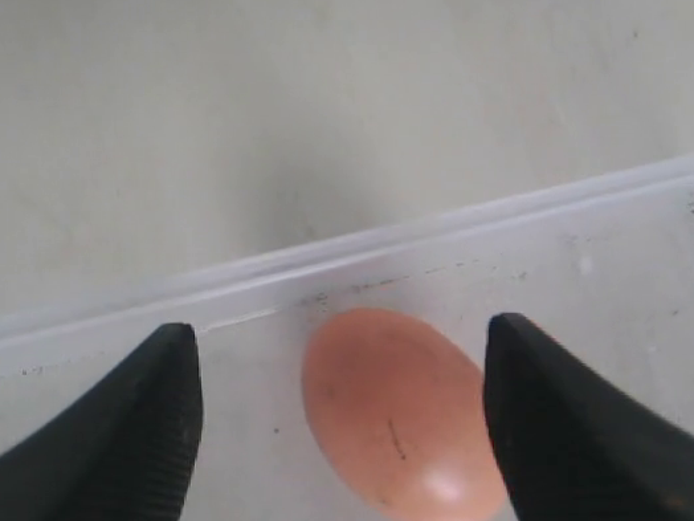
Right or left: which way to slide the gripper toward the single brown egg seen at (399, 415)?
Right.
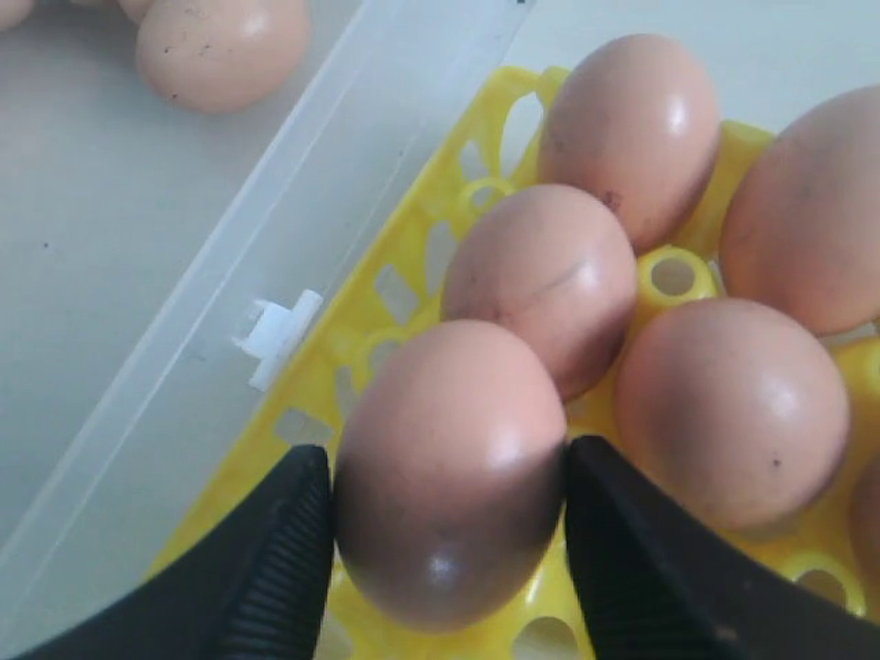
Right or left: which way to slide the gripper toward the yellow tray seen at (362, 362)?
Left.
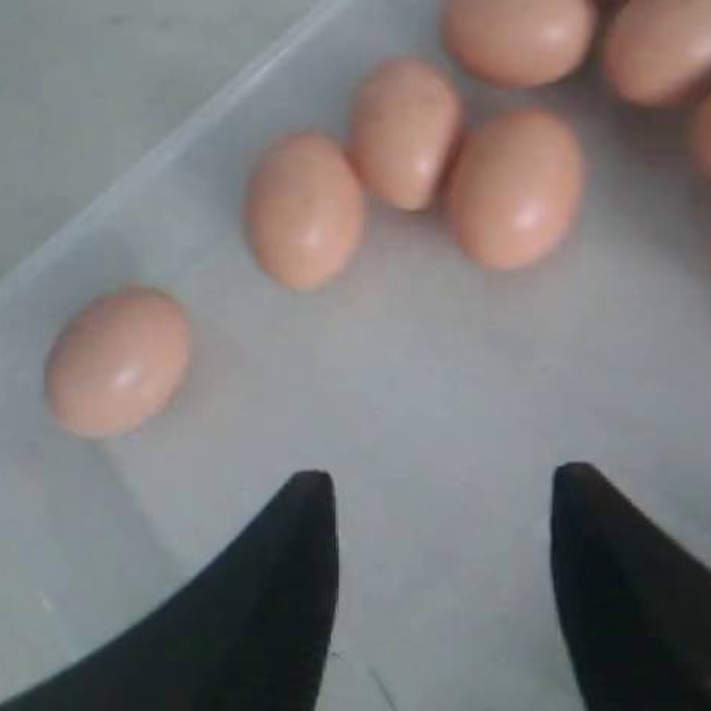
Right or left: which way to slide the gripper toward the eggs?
Right.
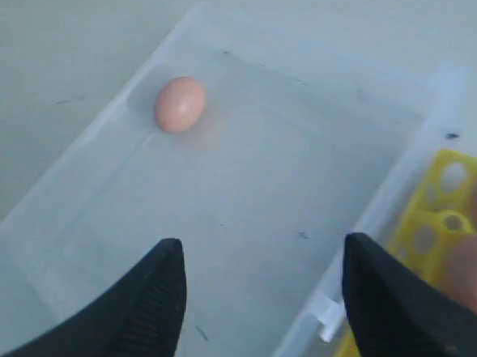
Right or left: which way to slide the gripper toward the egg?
Left.
